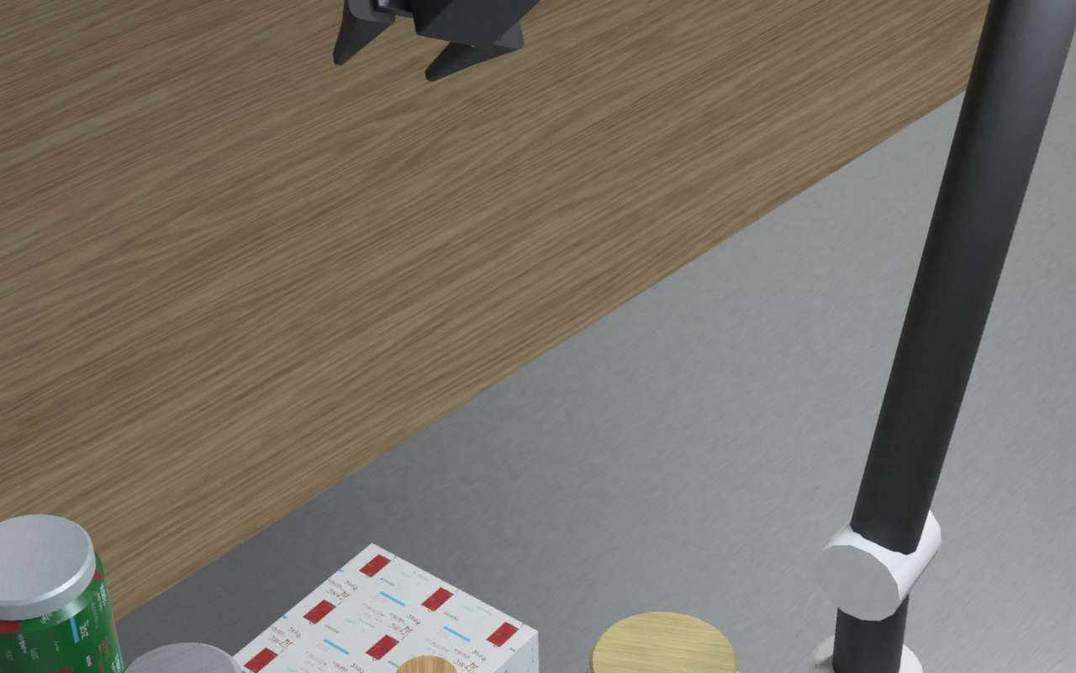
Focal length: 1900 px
Q1. For this photo, is point (x=469, y=373) or point (x=940, y=227) closer to the camera? Return JSON.
A1. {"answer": "point (x=940, y=227)"}

Q2. Does the camera see point (x=392, y=602) from a shorter distance than point (x=1024, y=151)? Return JSON.
A2. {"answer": false}

Q3. Range to point (x=18, y=644)? [inches] Return JSON.
A3. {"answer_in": 42.1}

Q4. Roughly how far is point (x=1024, y=151) from point (x=940, y=227) in the actual scene? [inches] Return JSON.
A4. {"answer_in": 2.4}

